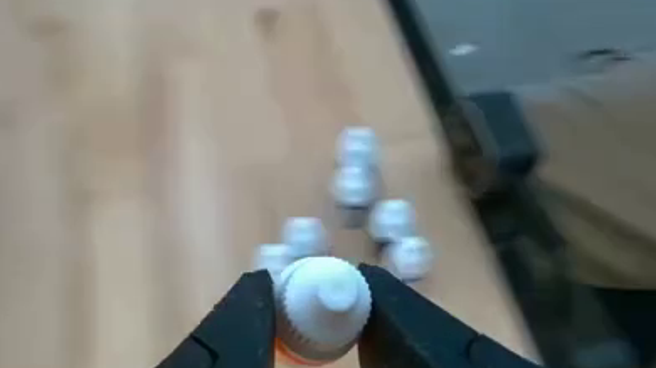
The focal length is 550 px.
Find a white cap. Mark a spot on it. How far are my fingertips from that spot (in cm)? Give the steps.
Where the fingertips would meet: pixel (308, 284), depth: about 11.0 cm
White cap: pixel (323, 311), depth: about 8.3 cm
Ahead = object depth - fingertip depth = 8.3 - 11.0 = -2.7 cm
Right of the fingertips: about 0.0 cm
Down from the fingertips: about 0.0 cm
Straight-line distance = sqrt(ahead^2 + right^2 + down^2) = sqrt((-2.7)^2 + 0.0^2 + 0.0^2) = 2.7 cm
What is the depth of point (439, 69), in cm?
36.0
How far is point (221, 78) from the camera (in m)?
0.38
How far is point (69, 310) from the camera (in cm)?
30.7
